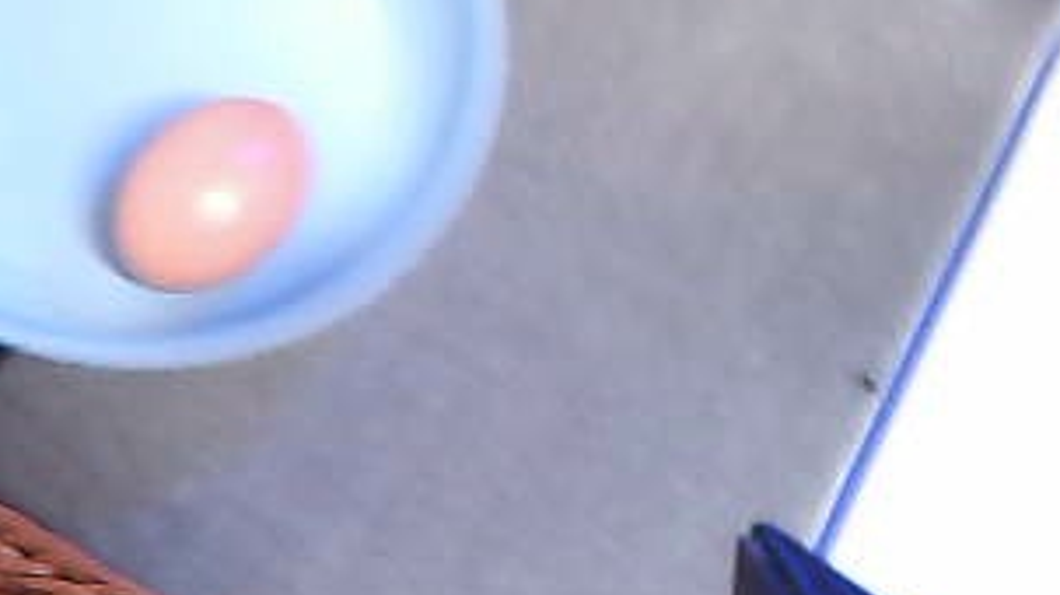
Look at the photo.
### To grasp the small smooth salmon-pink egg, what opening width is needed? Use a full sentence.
To grasp the small smooth salmon-pink egg, the gripper must open about 51 millimeters.

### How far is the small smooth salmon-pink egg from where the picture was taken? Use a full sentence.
In camera coordinates, the small smooth salmon-pink egg has a depth of 416 millimeters.

